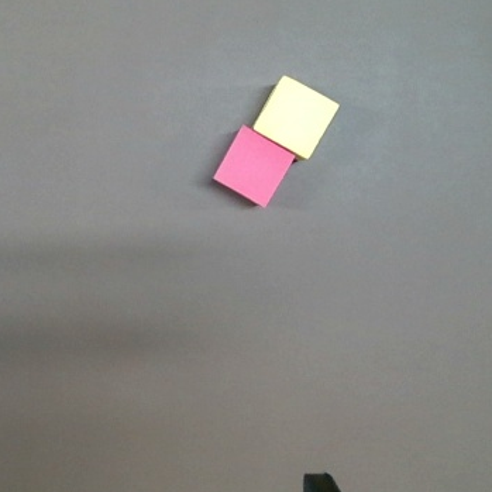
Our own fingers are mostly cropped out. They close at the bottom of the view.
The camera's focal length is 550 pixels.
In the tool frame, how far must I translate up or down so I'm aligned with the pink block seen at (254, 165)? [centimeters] Move the gripper 13.2 cm up.
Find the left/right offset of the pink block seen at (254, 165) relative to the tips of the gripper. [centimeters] 8.7 cm to the right, more or less.
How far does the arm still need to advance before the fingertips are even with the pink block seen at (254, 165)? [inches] Close to 15.4 in.
